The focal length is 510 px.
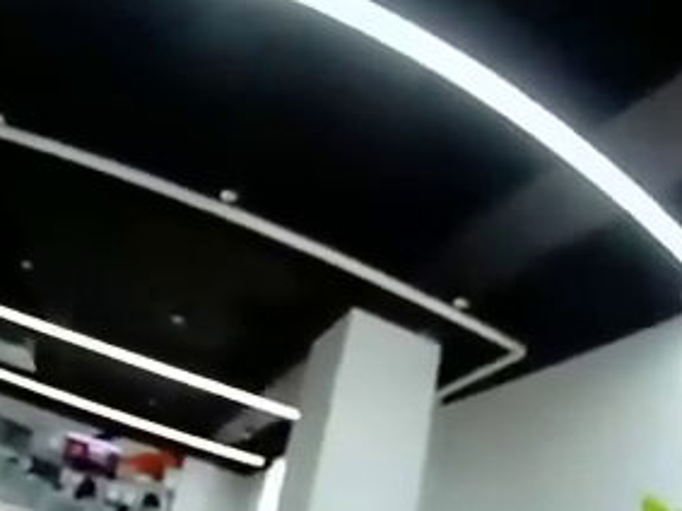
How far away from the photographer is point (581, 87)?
7.148 feet

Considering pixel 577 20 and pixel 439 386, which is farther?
pixel 439 386

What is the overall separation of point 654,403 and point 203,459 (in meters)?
4.93

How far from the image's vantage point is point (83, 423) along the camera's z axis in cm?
560.9

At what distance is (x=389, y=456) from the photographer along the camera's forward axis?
3.32 metres

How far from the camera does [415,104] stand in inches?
102.65

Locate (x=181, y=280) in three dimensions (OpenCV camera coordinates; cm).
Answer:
(-132.3, 16.8, 416.1)

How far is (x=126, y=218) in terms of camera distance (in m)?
3.70

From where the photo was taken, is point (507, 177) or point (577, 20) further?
point (507, 177)

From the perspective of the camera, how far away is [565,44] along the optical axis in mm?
2053

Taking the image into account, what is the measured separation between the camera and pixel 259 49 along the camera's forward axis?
255.5cm

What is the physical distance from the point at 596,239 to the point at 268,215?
2.13 metres

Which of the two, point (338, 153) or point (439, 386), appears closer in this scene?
point (338, 153)

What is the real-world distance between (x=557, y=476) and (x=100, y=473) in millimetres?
4909

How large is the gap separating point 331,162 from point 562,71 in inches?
56.50

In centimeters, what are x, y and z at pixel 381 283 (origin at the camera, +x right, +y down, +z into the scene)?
(28.1, 19.0, 353.9)

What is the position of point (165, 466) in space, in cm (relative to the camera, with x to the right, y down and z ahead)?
(-213.2, 238.8, 545.6)

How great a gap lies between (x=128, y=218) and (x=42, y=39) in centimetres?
157.4

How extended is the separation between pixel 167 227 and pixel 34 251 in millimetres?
1621

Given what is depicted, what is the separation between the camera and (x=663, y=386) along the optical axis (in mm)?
2612

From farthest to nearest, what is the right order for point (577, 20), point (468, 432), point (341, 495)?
point (468, 432) → point (341, 495) → point (577, 20)

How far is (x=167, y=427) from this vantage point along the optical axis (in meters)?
5.79

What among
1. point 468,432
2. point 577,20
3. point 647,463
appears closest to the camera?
point 577,20
